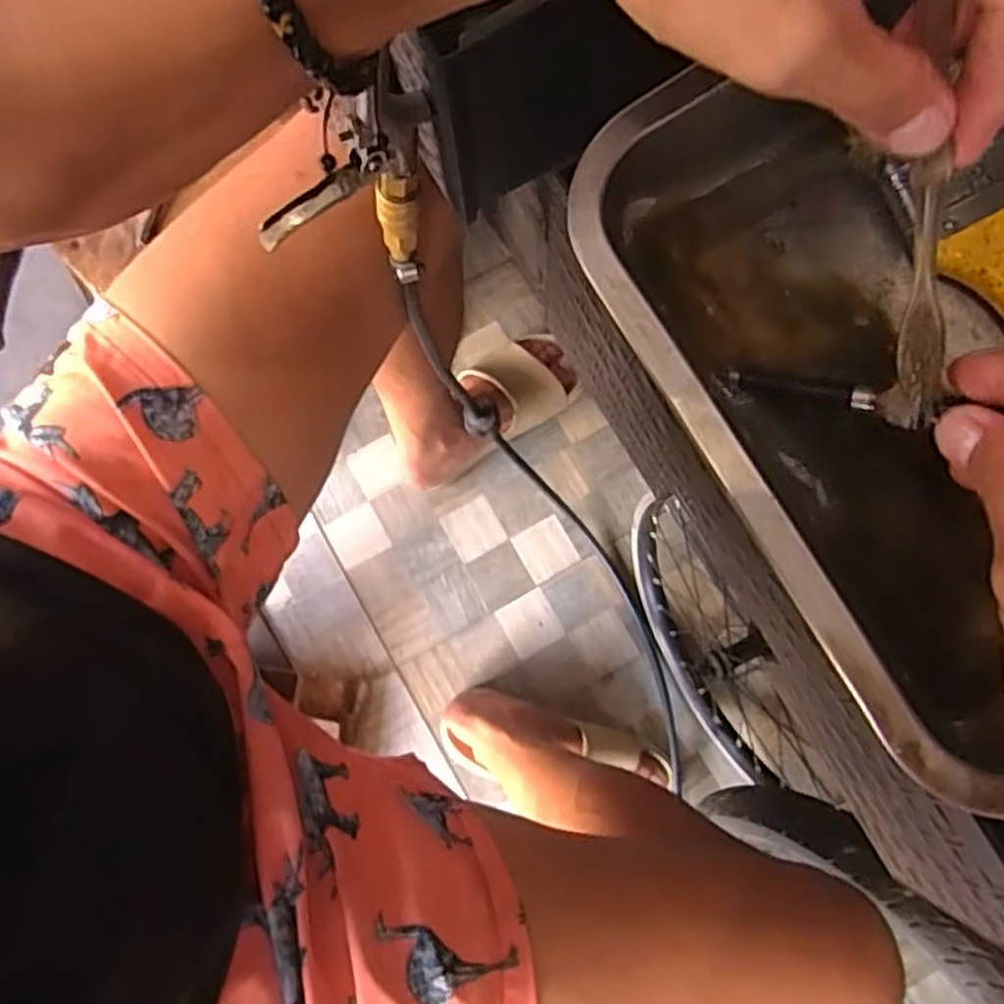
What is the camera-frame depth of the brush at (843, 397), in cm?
26.5
